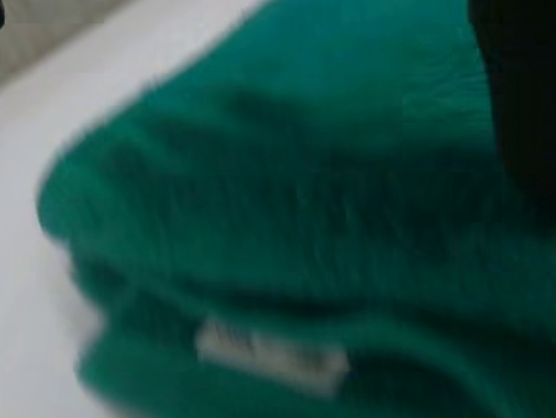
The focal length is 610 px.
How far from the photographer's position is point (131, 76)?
0.517 meters

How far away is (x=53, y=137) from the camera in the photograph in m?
0.482

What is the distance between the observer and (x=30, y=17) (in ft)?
1.985

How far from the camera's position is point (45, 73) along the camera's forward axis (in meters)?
0.589

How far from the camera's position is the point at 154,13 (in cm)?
60.4

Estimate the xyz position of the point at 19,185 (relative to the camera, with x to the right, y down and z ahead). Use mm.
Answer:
(-197, -17, 445)

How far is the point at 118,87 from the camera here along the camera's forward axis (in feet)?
1.673

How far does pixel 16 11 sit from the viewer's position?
1.951ft

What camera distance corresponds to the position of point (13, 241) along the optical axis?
1.322ft
